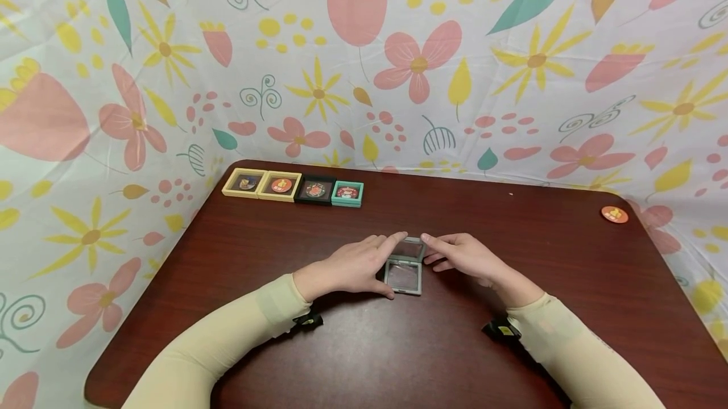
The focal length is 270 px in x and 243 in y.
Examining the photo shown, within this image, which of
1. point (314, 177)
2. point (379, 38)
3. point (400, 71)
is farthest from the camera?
point (314, 177)

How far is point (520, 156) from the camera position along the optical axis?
590 millimetres

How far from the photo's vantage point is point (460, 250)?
445 mm

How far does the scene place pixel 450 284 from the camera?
60.1cm

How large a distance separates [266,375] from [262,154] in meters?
0.562

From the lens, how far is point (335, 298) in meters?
0.501

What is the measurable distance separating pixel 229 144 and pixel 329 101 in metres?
0.321

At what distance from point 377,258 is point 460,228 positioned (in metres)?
0.239

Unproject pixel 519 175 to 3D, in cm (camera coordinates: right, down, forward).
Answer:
(40.2, -7.9, 65.5)

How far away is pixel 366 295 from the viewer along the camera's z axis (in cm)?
50.3

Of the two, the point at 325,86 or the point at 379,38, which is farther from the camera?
the point at 325,86

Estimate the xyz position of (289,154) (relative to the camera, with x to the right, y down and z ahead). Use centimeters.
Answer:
(-17.0, -14.9, 71.3)

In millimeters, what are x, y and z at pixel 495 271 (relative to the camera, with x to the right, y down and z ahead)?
(220, 116, 419)

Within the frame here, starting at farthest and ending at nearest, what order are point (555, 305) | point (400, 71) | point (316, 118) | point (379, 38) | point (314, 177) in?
point (314, 177)
point (316, 118)
point (400, 71)
point (379, 38)
point (555, 305)

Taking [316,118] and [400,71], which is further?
[316,118]

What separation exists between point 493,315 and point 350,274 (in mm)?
276

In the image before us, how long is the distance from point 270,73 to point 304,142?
185mm

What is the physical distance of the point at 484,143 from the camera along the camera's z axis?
56.1 centimetres

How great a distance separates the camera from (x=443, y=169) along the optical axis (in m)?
0.663

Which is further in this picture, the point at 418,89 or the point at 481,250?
the point at 418,89

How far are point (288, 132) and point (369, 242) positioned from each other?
0.355m

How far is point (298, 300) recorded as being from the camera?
1.327ft

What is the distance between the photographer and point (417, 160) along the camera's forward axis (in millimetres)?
657
